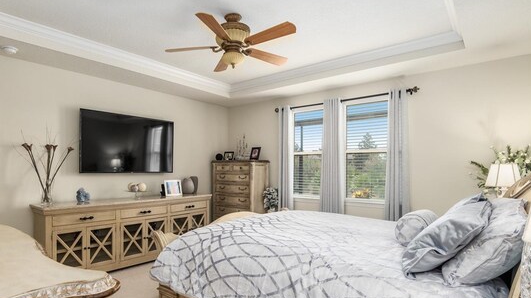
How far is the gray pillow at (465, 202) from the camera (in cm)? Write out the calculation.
Endpoints: (448, 209), (486, 197)
Real size ≈ 26.7 cm
Apparent size = √((486 − 448)² + (209 − 197)²) = 40 px
Focal length ≈ 310 px
Depth = focal length × real size ÷ apparent size = 310 × 26.7 ÷ 40 = 206.9 cm
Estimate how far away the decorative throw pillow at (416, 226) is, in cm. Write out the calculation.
Endpoints: (397, 241), (431, 210)
Real size ≈ 31.4 cm
Apparent size = √((431 − 397)² + (241 − 210)²) = 46 px
Depth = focal length × real size ÷ apparent size = 310 × 31.4 ÷ 46 = 211.6 cm
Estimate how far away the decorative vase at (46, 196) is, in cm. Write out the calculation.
Endpoints: (46, 183), (46, 205)
Real size ≈ 26.4 cm
Apparent size = 205 − 183 = 22 px
Depth = focal length × real size ÷ apparent size = 310 × 26.4 ÷ 22 = 372.0 cm
